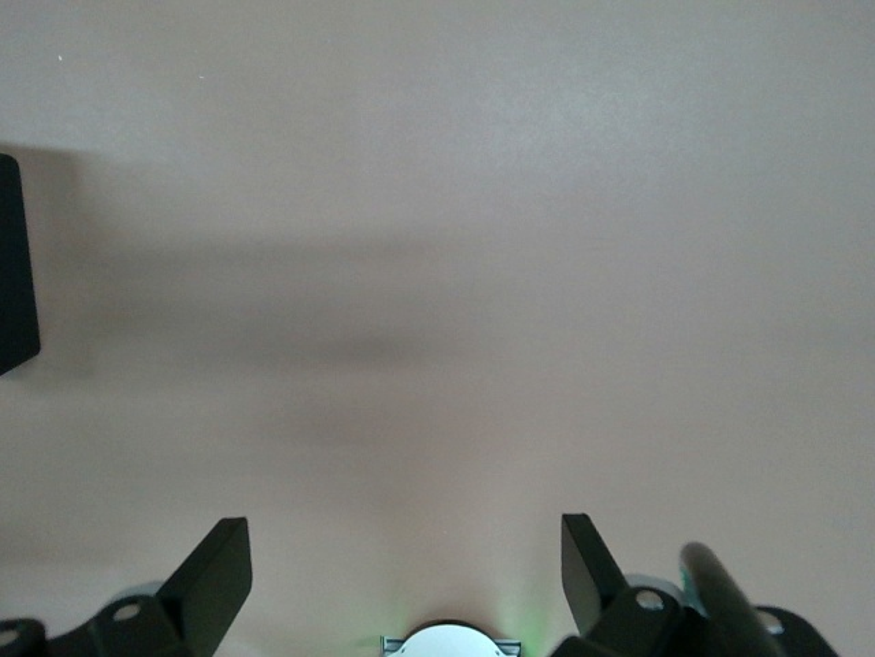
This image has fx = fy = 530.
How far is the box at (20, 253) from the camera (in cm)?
57.5
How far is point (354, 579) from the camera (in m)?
0.687
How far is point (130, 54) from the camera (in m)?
0.519
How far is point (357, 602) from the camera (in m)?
0.698
